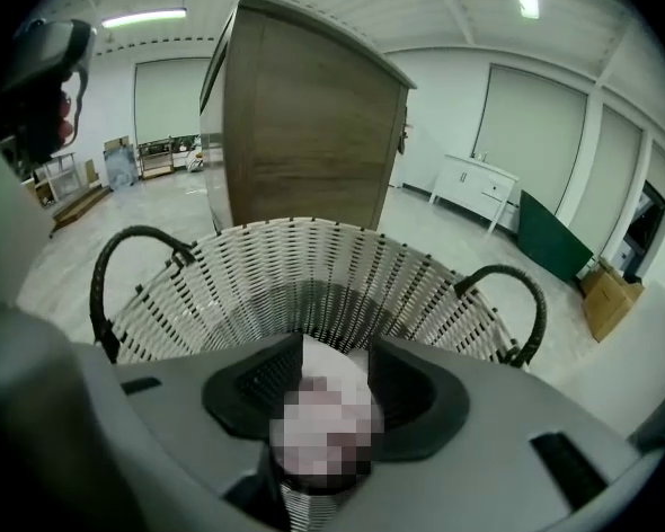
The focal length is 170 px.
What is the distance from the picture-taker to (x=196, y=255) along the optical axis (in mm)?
181

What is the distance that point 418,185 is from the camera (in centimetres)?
274.9

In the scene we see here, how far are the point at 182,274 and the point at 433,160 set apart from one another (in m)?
3.447

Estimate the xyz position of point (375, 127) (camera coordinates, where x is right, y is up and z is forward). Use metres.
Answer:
(0.108, 0.342, 0.341)

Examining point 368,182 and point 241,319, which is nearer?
point 241,319

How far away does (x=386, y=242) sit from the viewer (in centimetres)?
27.0

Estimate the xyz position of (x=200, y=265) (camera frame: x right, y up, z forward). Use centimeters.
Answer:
(-17.1, -0.1, 18.9)

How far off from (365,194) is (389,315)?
33.5 centimetres

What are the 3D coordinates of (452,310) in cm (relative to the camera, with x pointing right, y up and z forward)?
(16.4, -6.3, 20.3)

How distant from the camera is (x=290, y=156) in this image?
0.263 meters

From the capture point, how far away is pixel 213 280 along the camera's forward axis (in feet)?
0.708

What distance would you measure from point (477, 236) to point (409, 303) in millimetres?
1976

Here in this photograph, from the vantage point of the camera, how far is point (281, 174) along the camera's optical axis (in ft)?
0.893

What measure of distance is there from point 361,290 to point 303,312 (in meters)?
0.156

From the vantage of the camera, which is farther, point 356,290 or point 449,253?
point 449,253

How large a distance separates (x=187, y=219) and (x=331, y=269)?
1.355 metres

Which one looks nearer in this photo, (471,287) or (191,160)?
(471,287)

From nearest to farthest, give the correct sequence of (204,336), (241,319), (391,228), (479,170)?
(204,336) < (241,319) < (391,228) < (479,170)

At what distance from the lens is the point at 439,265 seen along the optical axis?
8.51 inches

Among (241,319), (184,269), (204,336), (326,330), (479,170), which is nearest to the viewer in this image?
(184,269)

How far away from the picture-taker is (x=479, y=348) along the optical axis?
0.159 metres

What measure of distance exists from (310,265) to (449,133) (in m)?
3.319

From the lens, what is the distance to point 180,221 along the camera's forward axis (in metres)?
1.015
